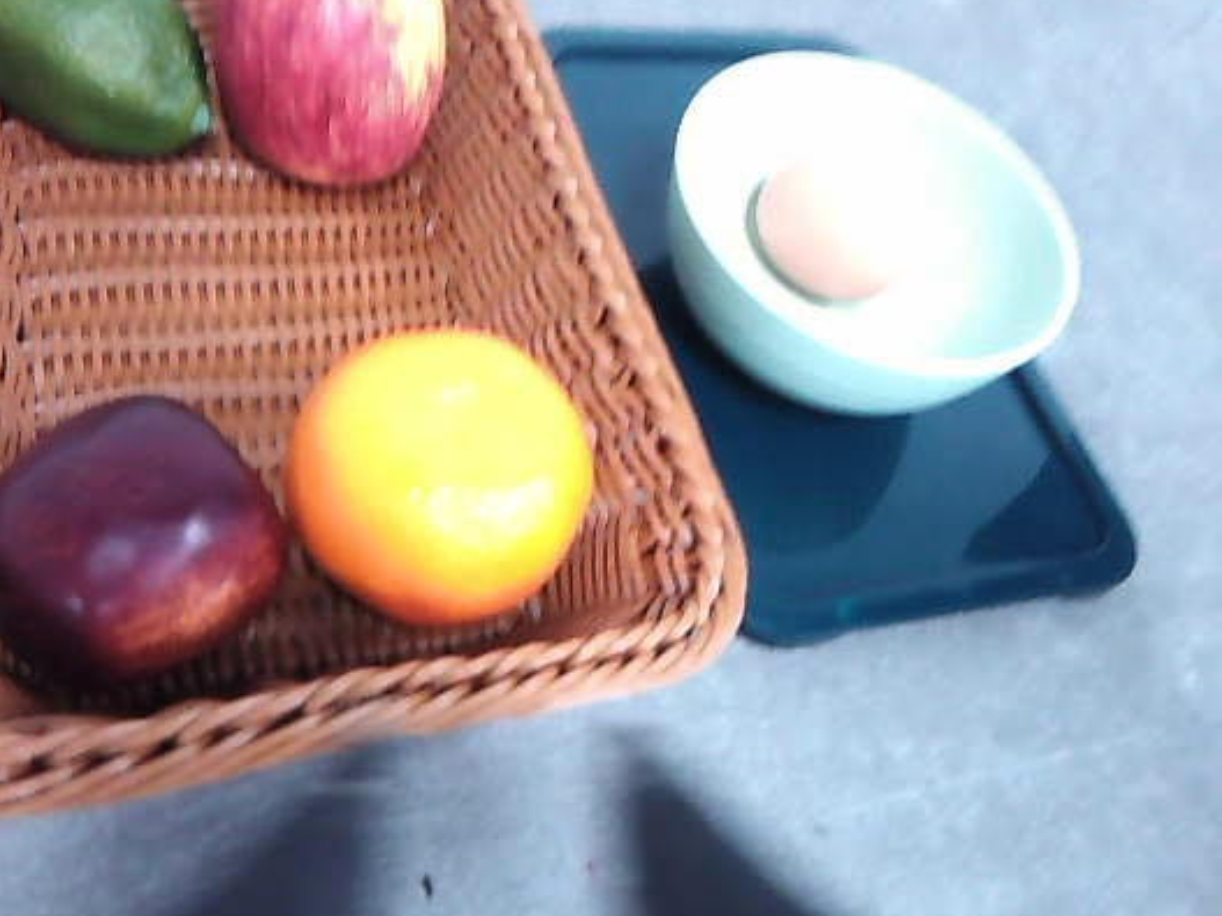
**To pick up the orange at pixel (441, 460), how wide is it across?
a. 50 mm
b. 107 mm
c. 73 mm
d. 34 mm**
c

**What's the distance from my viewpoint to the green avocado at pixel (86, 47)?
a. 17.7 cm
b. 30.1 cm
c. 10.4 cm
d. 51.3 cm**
b

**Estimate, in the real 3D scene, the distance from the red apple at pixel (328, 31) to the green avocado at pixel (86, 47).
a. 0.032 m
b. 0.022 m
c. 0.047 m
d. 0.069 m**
d

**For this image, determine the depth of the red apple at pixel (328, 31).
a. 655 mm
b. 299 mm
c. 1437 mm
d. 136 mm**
b

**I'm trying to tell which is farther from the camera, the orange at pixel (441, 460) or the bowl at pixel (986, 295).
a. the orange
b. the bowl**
b

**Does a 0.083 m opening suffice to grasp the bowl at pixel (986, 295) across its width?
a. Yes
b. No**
b

